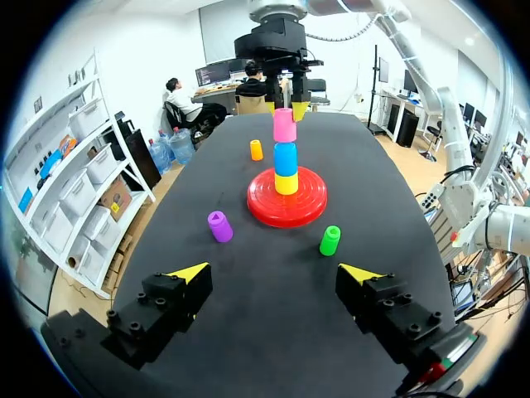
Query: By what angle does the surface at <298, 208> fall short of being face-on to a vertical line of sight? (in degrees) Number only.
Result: 4
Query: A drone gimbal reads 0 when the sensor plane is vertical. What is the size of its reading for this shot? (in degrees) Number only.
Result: 44
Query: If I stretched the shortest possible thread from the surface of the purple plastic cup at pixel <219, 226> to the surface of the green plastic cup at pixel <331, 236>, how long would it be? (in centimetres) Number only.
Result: 15.6
